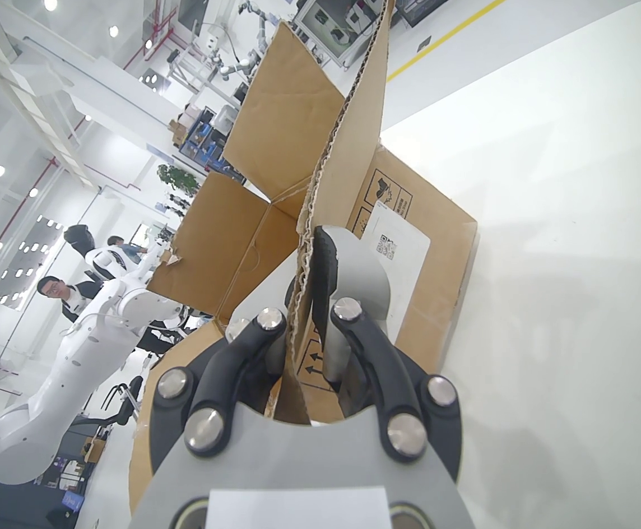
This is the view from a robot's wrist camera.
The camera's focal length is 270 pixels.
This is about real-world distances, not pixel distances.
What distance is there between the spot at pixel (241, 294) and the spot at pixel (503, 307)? I get 0.372 m.
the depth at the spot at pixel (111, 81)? 4.587 m.
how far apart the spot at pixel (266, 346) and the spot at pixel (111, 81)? 6.965 m or so.
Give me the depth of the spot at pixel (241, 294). Depth: 0.460 m.
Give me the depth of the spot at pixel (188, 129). 5.296 m, roughly.
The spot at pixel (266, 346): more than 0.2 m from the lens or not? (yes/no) No
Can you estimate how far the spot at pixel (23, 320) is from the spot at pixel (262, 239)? I'd say 7.654 m.
